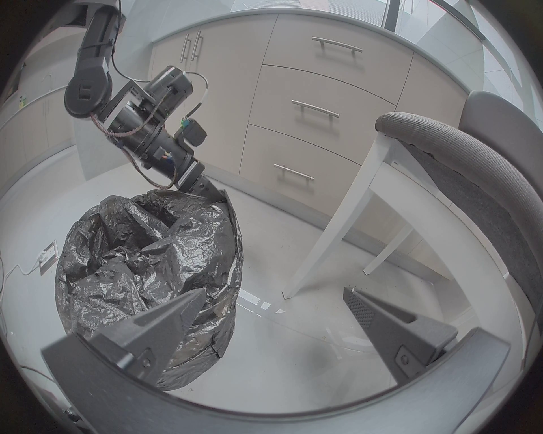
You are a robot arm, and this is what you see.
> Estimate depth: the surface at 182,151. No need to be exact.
7 in
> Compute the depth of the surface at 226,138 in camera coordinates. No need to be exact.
22 in
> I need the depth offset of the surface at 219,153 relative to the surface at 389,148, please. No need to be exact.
18 in
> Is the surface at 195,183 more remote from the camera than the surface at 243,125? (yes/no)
No
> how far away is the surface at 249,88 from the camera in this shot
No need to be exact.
16 in
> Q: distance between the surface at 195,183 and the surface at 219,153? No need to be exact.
19 in
